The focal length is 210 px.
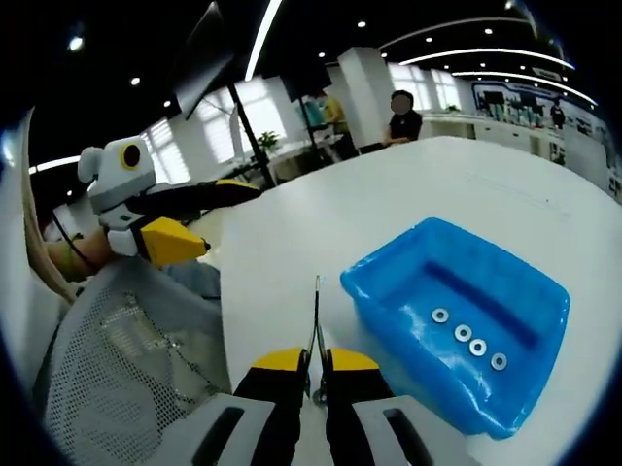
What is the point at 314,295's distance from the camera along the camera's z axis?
0.223m

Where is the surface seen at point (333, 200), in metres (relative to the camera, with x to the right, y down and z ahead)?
(0.043, -0.104, 0.430)

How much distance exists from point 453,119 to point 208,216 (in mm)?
4628

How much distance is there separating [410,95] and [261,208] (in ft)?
6.352

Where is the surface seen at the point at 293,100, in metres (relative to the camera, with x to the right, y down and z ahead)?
(-0.187, -1.417, 1.577)

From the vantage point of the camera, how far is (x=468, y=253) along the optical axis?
14.8 cm

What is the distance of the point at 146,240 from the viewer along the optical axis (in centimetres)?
9.7

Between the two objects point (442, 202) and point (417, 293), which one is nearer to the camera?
point (417, 293)

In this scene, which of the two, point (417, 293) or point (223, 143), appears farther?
point (223, 143)

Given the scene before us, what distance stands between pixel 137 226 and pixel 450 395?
0.220m

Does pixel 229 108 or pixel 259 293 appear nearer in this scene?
pixel 259 293

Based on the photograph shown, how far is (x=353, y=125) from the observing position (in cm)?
385.0

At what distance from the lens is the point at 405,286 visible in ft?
0.619

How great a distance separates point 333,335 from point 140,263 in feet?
0.751

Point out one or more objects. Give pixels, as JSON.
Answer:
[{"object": "tweezers", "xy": [317, 316]}]

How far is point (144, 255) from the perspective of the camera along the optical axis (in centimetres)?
10.5

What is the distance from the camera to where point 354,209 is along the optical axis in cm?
36.8

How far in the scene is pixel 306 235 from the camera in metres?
0.339
